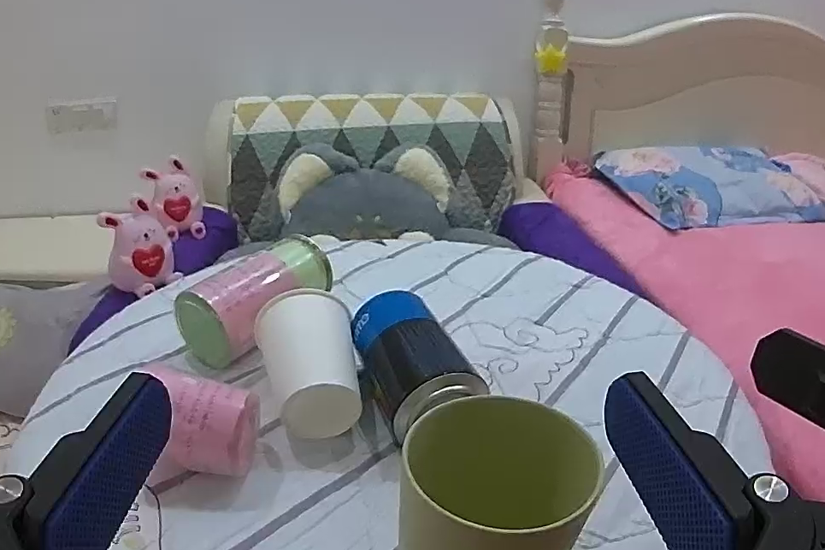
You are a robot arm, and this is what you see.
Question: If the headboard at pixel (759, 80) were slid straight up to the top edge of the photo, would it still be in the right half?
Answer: yes

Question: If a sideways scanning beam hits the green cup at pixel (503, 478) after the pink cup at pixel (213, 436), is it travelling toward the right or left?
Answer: right

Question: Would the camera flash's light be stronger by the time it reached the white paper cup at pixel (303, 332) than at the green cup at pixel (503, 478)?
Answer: no

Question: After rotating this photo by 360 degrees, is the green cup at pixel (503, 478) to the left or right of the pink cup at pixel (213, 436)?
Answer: right

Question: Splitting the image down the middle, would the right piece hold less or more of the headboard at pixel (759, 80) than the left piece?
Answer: more

